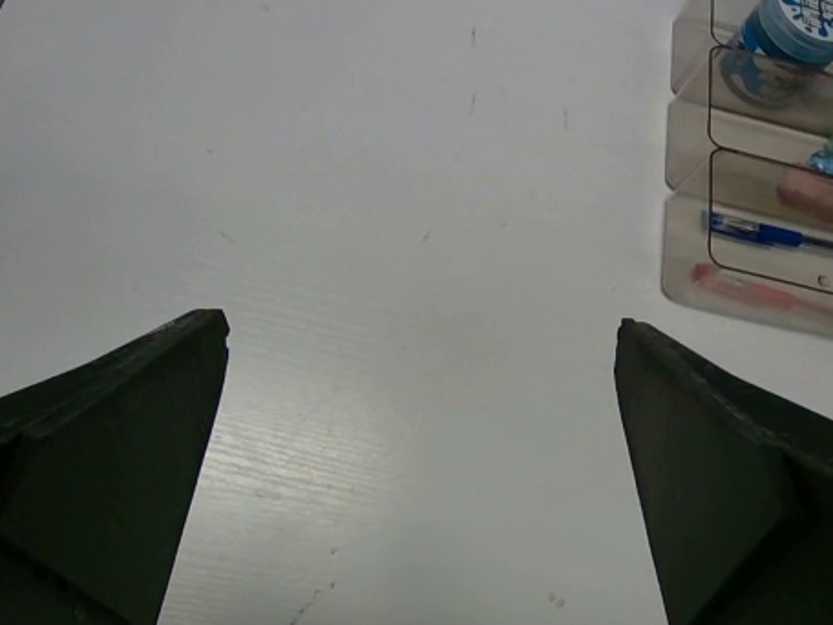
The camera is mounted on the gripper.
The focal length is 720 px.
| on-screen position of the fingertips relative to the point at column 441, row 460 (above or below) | above |
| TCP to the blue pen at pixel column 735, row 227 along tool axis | 22.9 cm |
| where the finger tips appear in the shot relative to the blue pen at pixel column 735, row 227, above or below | below |
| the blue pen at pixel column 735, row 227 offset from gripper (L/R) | 19.3 cm right |
